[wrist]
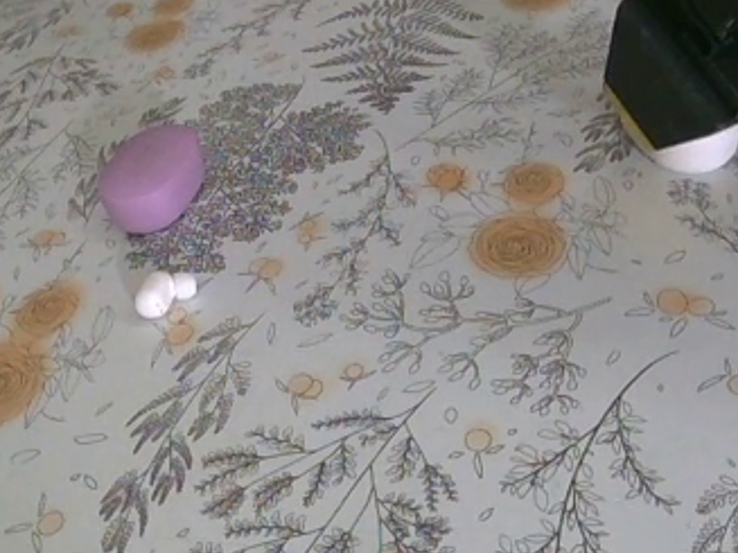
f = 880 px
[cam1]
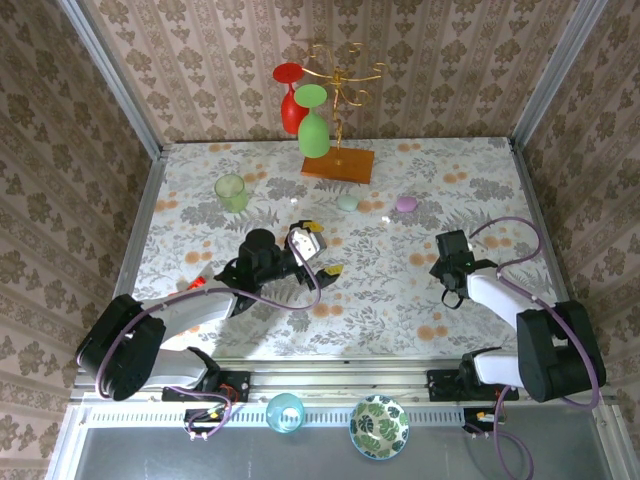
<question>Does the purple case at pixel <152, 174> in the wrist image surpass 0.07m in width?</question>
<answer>No.</answer>
